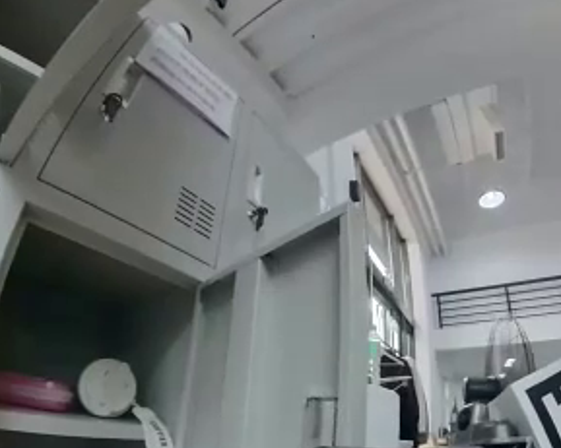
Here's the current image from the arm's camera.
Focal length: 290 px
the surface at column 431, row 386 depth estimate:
4.42 m.
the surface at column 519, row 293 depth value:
5.19 m.
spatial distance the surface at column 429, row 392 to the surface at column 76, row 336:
5.60 m.
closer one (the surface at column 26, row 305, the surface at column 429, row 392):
The surface at column 26, row 305.
